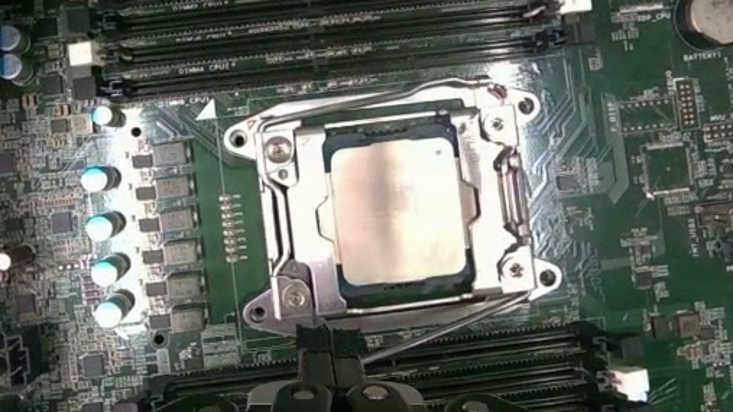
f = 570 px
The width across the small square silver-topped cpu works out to 4.0 cm.
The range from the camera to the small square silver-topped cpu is 17.8 cm.
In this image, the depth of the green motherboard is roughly 19.0 cm.
